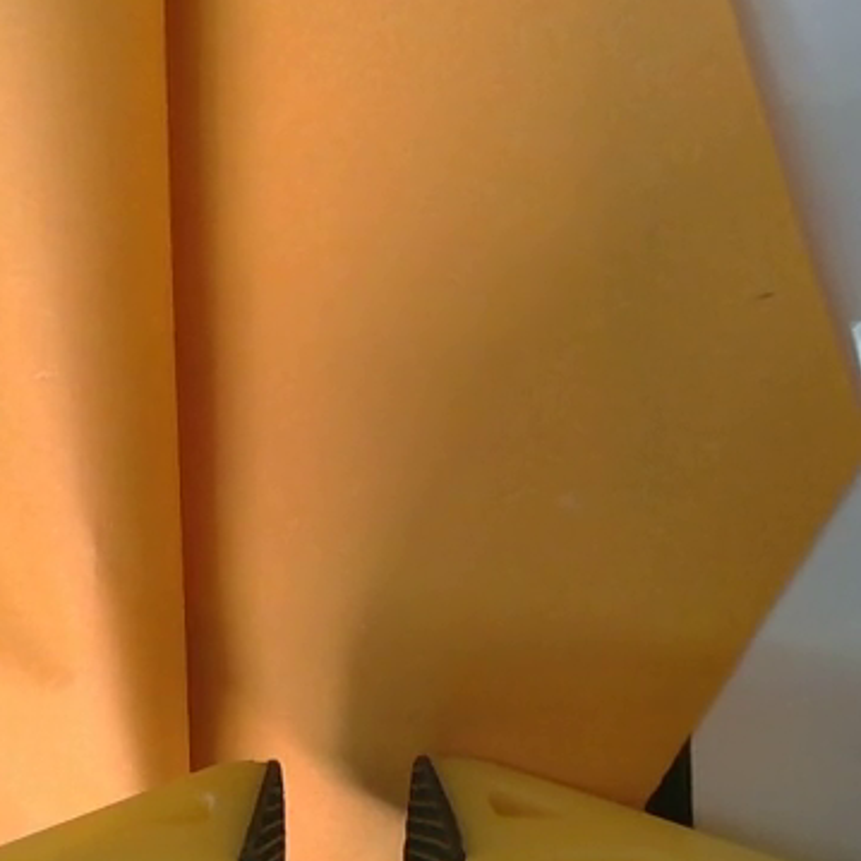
[request] How far are you from the paper plane near column 502, row 348? Measure from the fingertips. Roughly is fine.
[reply] 47 millimeters
